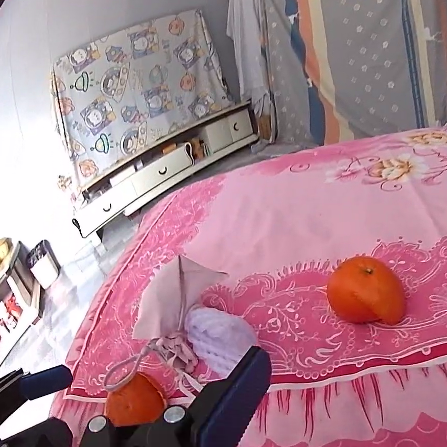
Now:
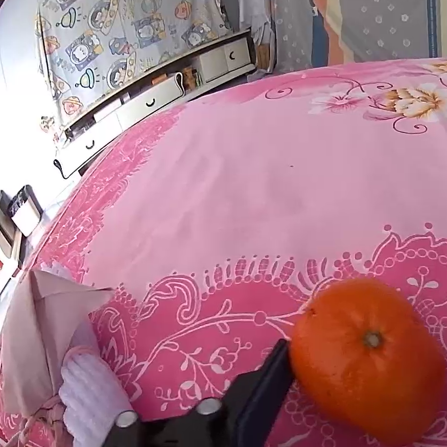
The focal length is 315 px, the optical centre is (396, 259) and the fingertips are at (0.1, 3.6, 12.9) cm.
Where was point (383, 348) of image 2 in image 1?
[373, 274]
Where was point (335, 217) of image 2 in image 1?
[350, 238]
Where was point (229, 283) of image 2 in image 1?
[293, 274]
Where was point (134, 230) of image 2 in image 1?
[217, 253]
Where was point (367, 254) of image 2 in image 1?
[368, 253]
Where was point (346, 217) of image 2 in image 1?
[356, 238]
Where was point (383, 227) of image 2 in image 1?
[376, 240]
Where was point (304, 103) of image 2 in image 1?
[320, 175]
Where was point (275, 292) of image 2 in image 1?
[320, 275]
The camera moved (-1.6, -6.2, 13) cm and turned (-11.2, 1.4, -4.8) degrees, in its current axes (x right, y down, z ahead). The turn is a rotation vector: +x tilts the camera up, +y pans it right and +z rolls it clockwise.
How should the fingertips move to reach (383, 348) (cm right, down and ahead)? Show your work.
Same point in image 1: (373, 274)
Lens distortion: small
Corrected for the turn = (373, 274) rotated by (11.2, -1.4, 4.8) degrees = (366, 210)
Parallax in y = 210 - 348 = -138 px
Pixels from centre = 210 - 259 = -49 px
Depth = (focal length * move down - pixels from centre * move ahead) / parallax = (315 * (-6.2) - (-49) * 13) / (-138) = (-1953 - (-637)) / (-138) = -1316 / (-138) = 9.5 cm
Right of the camera = (x - centre x) * depth / focal length = (383 - 396) * 9.5 / 315 = -0.4 cm
Down from the camera = (y - centre y) * depth / focal length = (348 - 259) * 9.5 / 315 = 2.7 cm
From the fingertips = (right, down, depth) - fingertips = (-0.4, 2.7, 9.5) - (0.1, 3.6, 12.9) = (-0.5, -0.9, -3.4) cm
Between the fingers? maybe
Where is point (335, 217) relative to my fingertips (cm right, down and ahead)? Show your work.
Same point in image 1: (350, 238)
Lens distortion: small
Corrected for the turn = (350, 238) rotated by (11.2, -1.4, 4.8) degrees = (345, 170)
Parallax in y = 170 - 217 = -47 px
Pixels from centre = 170 - 259 = -89 px
Depth = (focal length * move down - pixels from centre * move ahead) / parallax = (315 * (-6.2) - (-89) * 13) / (-47) = (-1953 - (-1157)) / (-47) = -796 / (-47) = 16.9 cm
Right of the camera = (x - centre x) * depth / focal length = (335 - 396) * 16.9 / 315 = -3.3 cm
Down from the camera = (y - centre y) * depth / focal length = (217 - 259) * 16.9 / 315 = -2.3 cm
From the fingertips = (right, down, depth) - fingertips = (-3.3, -2.3, 16.9) - (0.1, 3.6, 12.9) = (-3.4, -5.9, 4.0) cm
Between the fingers? no
